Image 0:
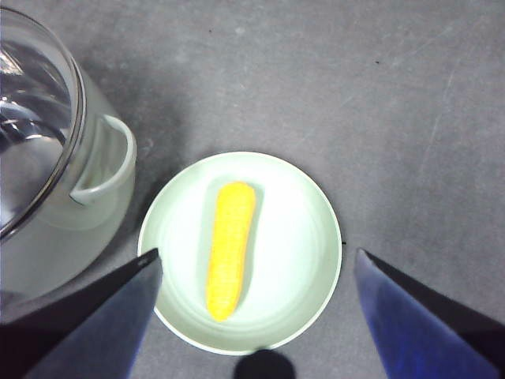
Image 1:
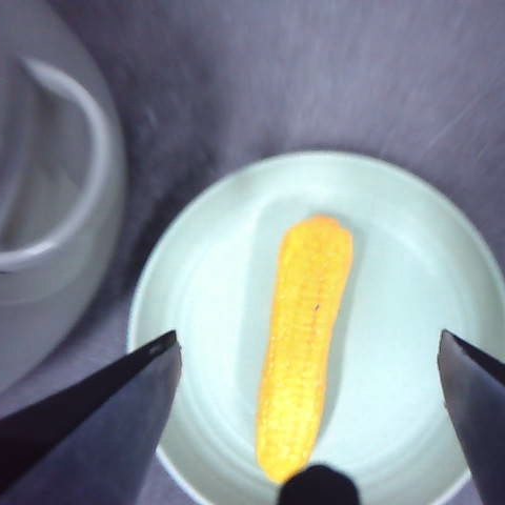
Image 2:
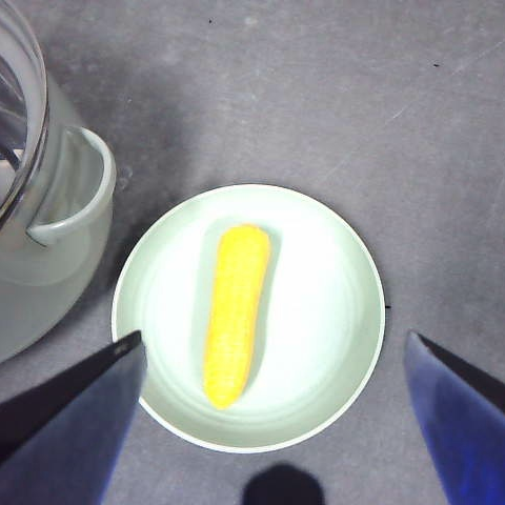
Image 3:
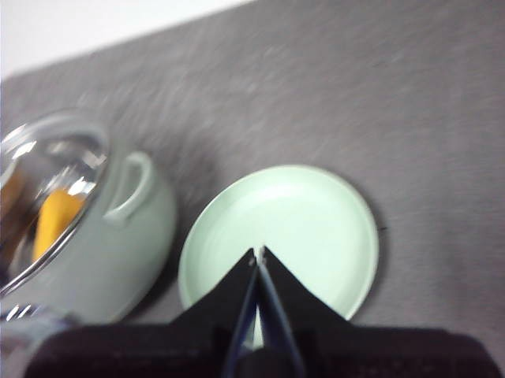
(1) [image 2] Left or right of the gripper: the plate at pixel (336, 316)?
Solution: right
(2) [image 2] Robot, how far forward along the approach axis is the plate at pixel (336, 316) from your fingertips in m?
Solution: 0.213m
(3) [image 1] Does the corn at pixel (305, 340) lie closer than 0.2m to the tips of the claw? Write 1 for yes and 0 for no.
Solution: 1
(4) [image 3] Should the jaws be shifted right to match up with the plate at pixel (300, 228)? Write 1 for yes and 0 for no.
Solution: 1
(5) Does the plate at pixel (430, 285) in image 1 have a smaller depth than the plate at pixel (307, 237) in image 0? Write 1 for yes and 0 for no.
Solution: 1
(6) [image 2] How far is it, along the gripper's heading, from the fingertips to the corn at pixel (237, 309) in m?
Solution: 0.185m
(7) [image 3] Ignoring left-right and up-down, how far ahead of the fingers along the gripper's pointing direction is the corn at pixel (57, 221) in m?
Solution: 0.242m
